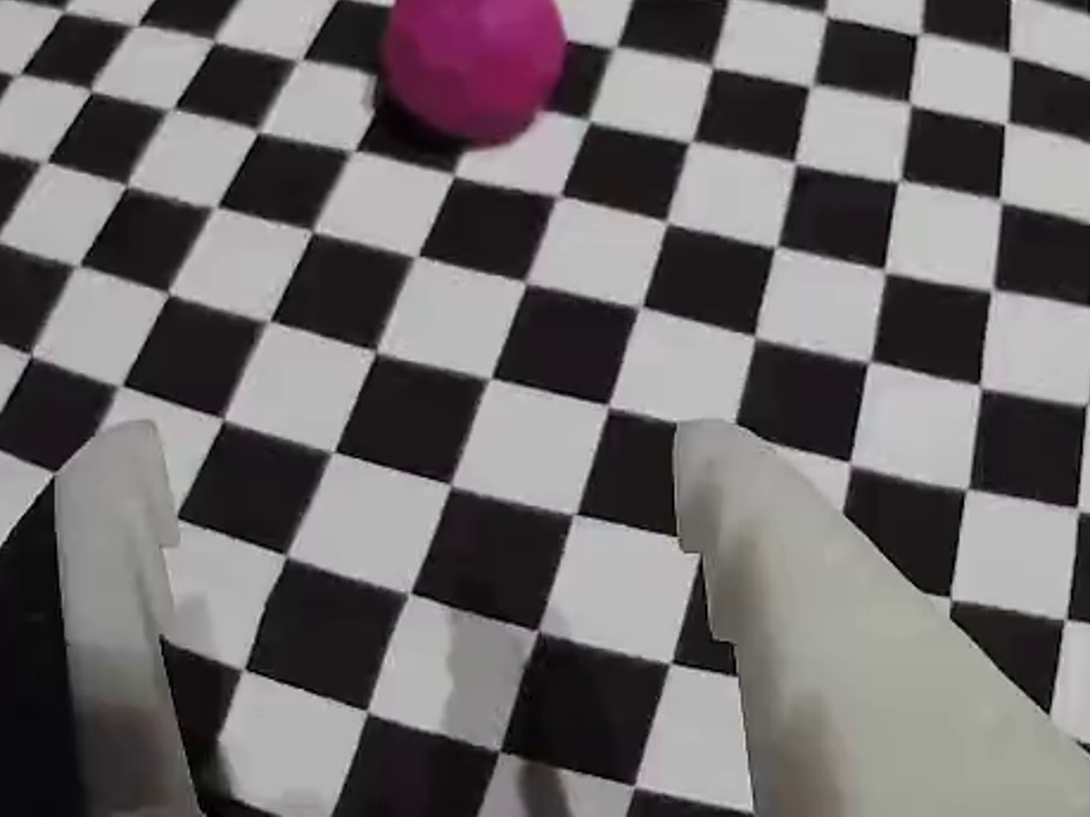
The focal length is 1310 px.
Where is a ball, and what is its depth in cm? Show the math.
Position in the image: (473, 43)
Endpoints: (391, 12), (559, 79)
Apparent span = sqrt((559 - 391)^2 + (79 - 12)^2) = 181 px
True span ≈ 3.3 cm
Distance from the camera = focal length * true span / apparent span = 1310 * 3.3 / 181 = 23.9 cm
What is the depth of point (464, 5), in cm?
22.5
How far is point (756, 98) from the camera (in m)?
0.251
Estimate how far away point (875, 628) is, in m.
0.085
